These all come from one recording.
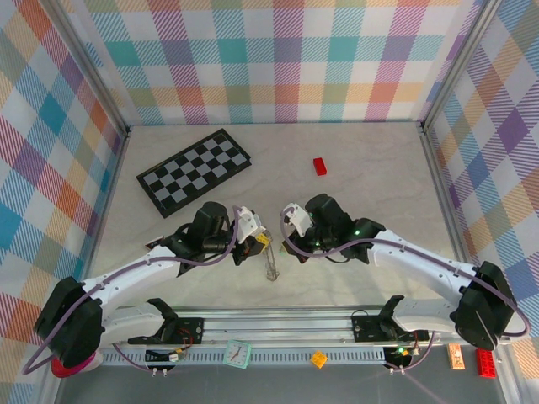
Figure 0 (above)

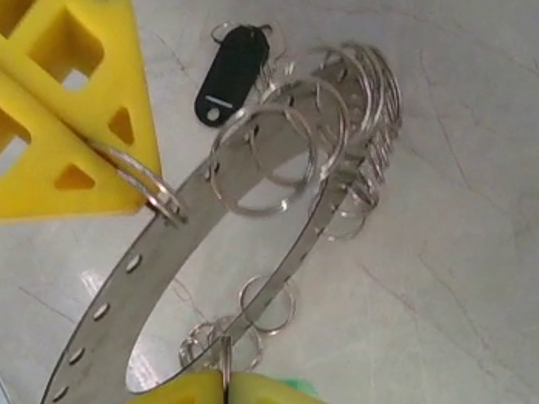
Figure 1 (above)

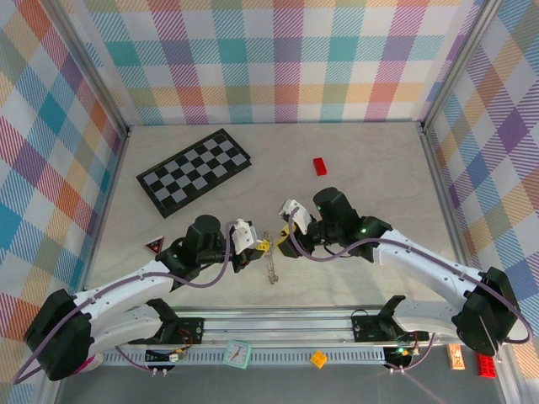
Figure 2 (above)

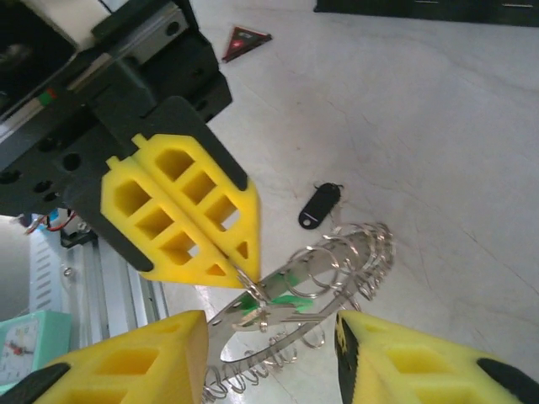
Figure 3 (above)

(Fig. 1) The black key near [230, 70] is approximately 21 mm in width.
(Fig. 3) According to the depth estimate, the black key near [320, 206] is 295 mm from the camera.
